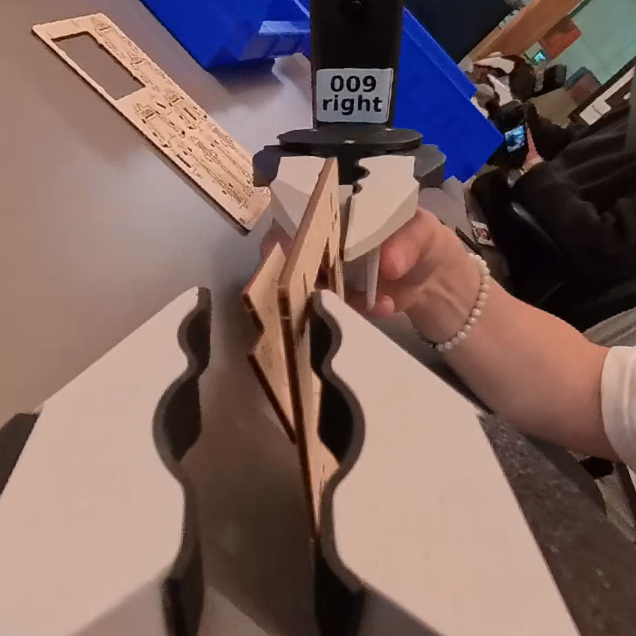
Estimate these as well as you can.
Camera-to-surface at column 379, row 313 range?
Roughly 31.2 centimeters from the viewpoint.
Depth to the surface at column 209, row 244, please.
34.0 centimeters from the camera.
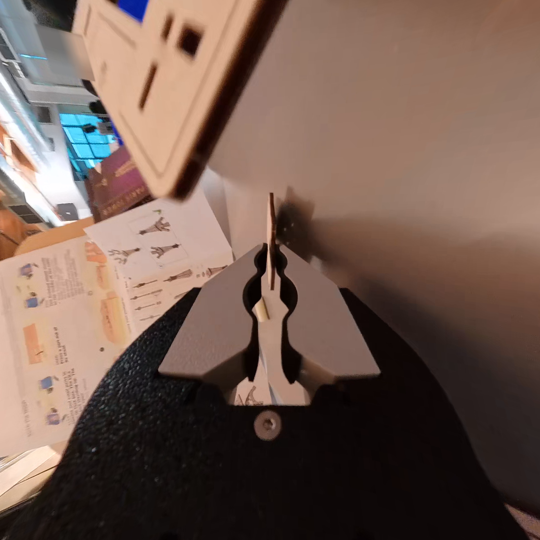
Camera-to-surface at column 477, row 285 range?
Roughly 7.1 centimeters from the viewpoint.
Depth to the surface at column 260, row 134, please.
16.4 centimeters from the camera.
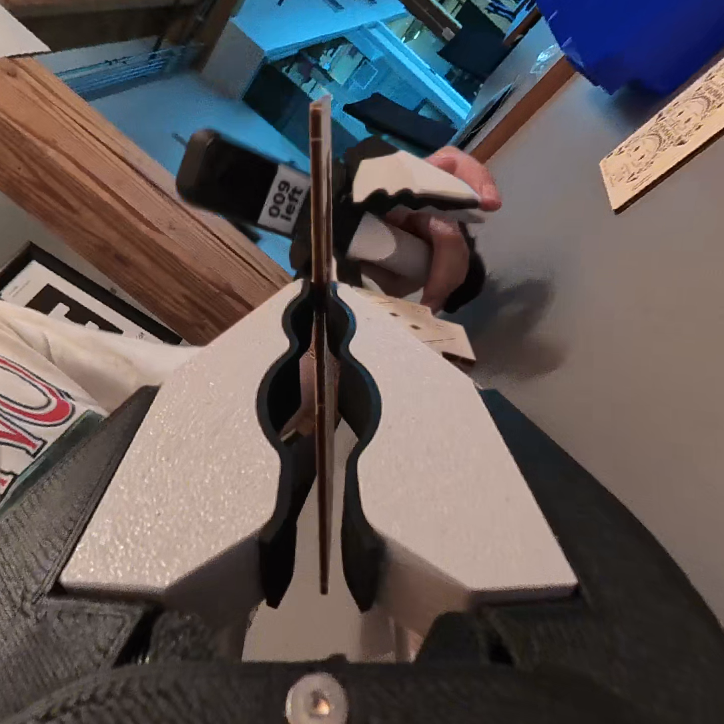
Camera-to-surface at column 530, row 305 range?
Roughly 30.6 centimeters from the viewpoint.
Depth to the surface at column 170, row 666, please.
5.3 centimeters from the camera.
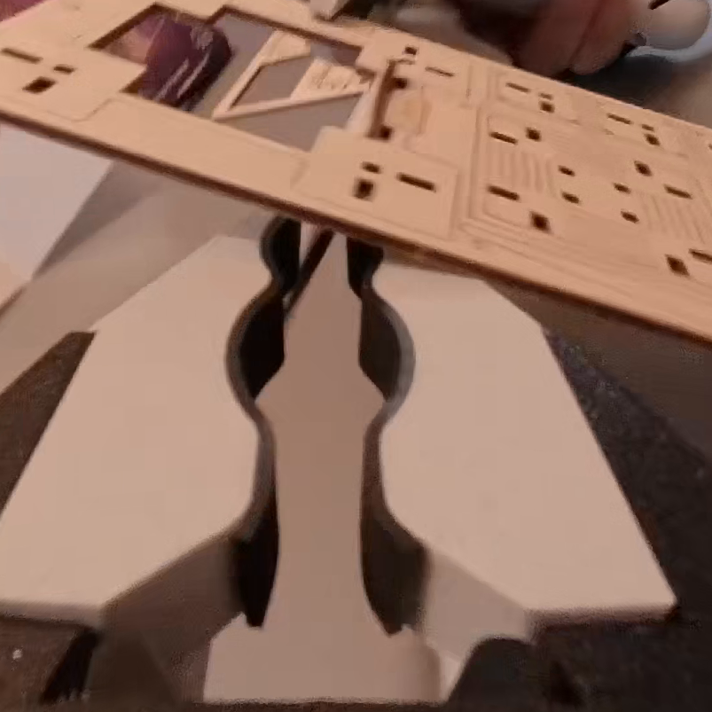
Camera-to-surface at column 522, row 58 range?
Roughly 24.2 centimeters from the viewpoint.
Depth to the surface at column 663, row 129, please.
16.6 centimeters from the camera.
